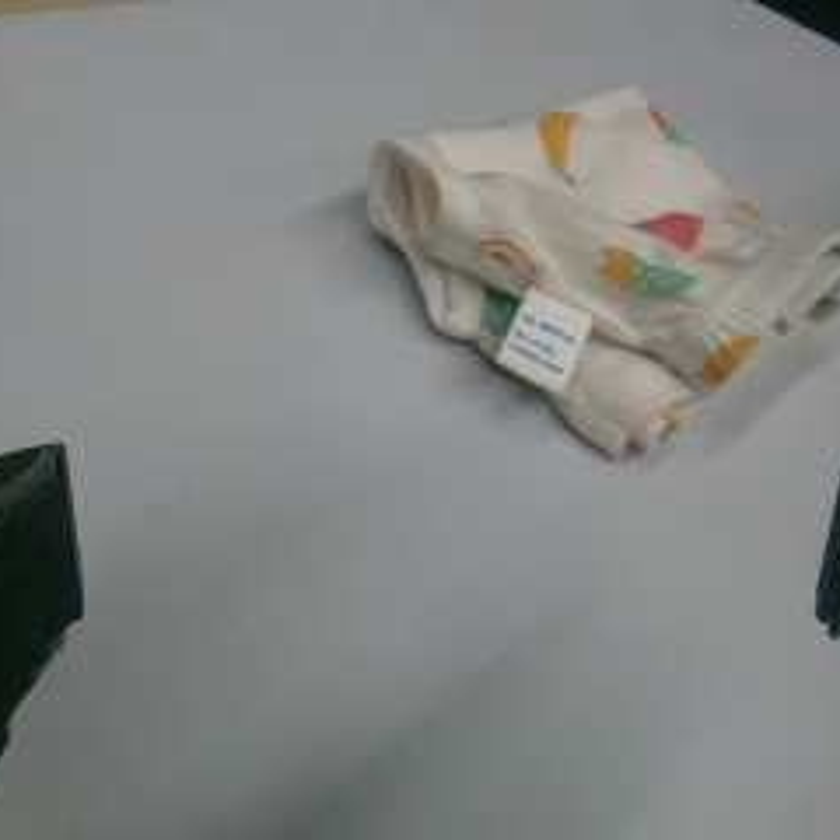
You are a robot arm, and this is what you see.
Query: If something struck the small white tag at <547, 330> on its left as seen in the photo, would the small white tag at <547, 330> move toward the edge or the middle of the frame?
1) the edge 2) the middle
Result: 1
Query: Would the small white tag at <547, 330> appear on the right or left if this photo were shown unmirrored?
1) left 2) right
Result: 2
